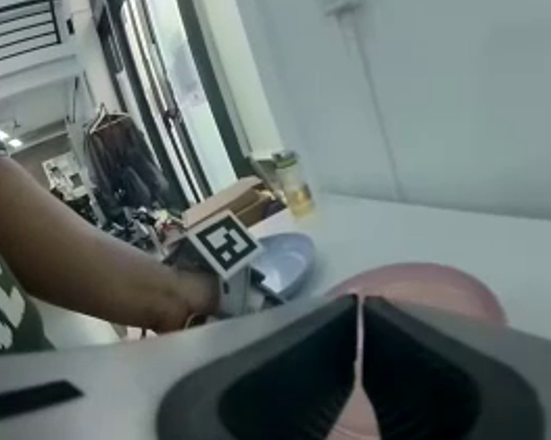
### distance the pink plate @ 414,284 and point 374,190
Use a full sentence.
Going straight from the pink plate @ 414,284 to point 374,190 covers 45.1 cm.

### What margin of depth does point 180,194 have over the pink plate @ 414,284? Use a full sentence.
With the pink plate @ 414,284 set to zero depth, point 180,194 sits at 290.3 cm.

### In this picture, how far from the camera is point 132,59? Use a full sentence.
The picture puts point 132,59 at a depth of 280.9 cm.

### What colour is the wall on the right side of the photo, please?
White or pale grey

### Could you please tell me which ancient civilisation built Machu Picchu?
The Inca

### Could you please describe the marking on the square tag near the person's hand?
A black and white blocky, code-like pattern

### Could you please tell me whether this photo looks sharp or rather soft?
The photo looks rather soft and slightly blurry.

